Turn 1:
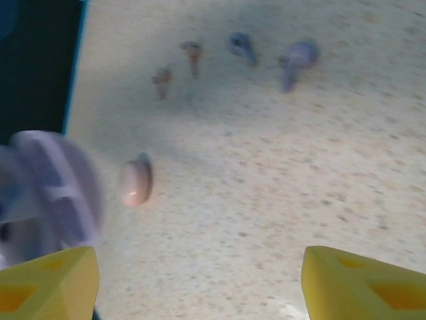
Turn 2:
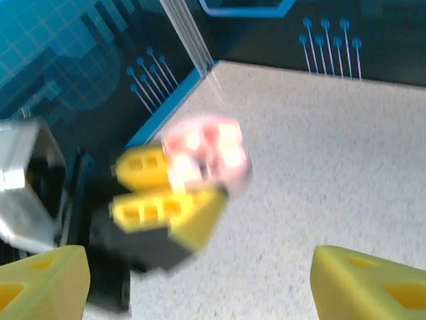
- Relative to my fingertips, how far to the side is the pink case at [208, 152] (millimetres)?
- 6 millimeters to the right
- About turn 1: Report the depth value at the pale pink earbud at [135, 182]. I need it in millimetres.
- 354 millimeters
